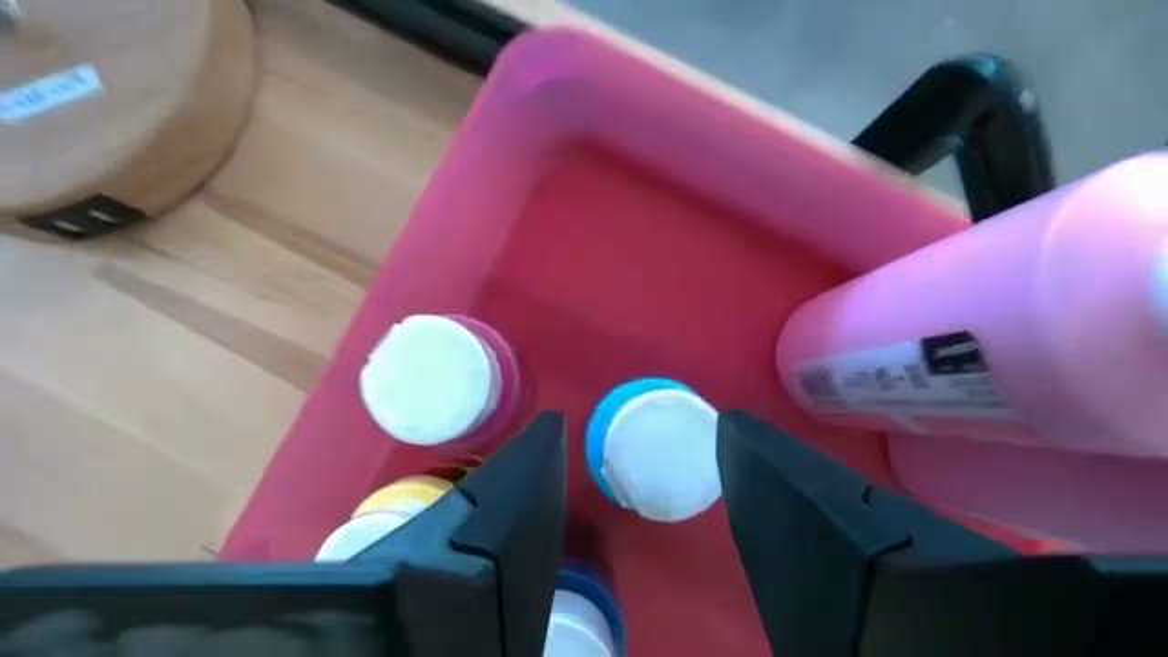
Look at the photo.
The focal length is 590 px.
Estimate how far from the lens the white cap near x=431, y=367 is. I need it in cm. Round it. 12 cm
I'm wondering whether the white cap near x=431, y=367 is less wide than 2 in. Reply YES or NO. YES
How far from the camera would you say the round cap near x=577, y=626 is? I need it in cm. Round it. 12 cm
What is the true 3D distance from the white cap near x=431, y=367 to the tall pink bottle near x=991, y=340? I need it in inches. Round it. 4 in
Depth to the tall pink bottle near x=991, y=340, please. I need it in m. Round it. 0.10 m
